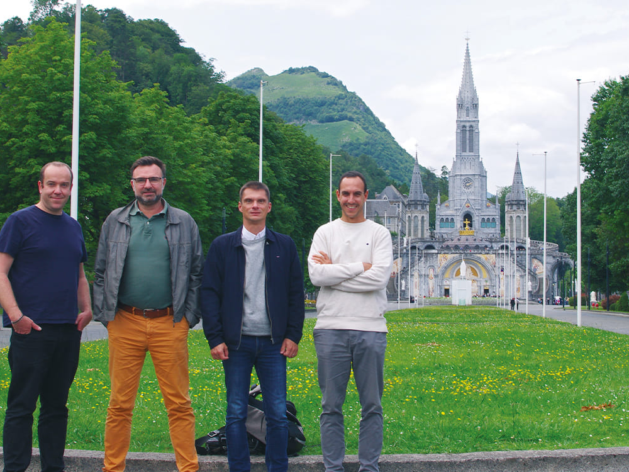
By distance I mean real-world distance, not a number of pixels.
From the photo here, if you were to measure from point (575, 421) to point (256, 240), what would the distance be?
3.87m

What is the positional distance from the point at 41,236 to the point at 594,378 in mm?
8098

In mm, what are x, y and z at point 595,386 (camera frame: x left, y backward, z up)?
(-3665, -9801, -1962)

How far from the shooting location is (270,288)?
560 cm

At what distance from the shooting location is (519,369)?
11854 mm

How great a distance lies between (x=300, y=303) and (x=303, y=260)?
48.6m

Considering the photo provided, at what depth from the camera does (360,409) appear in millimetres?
8337

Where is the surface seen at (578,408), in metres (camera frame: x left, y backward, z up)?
(-2.88, -8.22, -1.88)

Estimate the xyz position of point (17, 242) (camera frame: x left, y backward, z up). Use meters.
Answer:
(2.14, -5.49, -0.05)

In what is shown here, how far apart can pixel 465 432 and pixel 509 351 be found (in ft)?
28.3

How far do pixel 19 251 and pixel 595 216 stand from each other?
57.3 metres

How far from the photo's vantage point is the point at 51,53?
2867 centimetres

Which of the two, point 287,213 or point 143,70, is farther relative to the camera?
point 143,70

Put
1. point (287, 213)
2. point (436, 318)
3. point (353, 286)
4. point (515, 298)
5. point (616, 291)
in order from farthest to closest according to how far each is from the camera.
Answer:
point (616, 291) → point (515, 298) → point (287, 213) → point (436, 318) → point (353, 286)

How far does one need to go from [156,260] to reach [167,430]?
84.0 inches

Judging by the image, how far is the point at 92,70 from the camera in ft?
97.1

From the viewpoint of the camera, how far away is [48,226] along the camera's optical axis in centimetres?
563

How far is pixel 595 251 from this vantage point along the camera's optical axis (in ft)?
202

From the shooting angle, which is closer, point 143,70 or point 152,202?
point 152,202

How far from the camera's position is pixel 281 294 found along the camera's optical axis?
5629mm

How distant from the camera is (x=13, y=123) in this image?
27893 mm

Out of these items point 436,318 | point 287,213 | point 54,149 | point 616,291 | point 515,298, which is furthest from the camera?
point 616,291

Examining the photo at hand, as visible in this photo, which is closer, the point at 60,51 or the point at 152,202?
the point at 152,202
